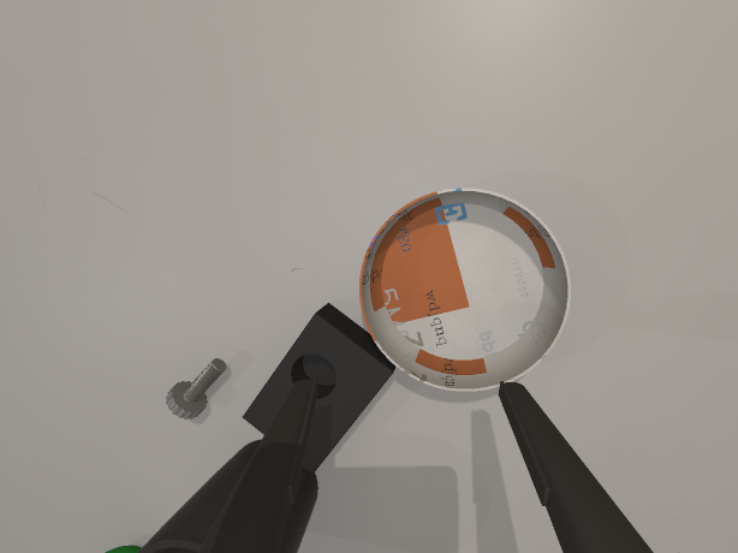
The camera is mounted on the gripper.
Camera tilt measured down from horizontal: 74°
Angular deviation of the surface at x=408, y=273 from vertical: 90°
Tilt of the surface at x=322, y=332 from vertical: 90°
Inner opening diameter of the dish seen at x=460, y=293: 0.079m
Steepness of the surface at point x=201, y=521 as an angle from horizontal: 89°
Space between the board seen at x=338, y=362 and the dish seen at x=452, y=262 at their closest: 0.004m
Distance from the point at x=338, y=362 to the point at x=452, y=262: 0.066m
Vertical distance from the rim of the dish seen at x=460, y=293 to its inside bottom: 0.020m
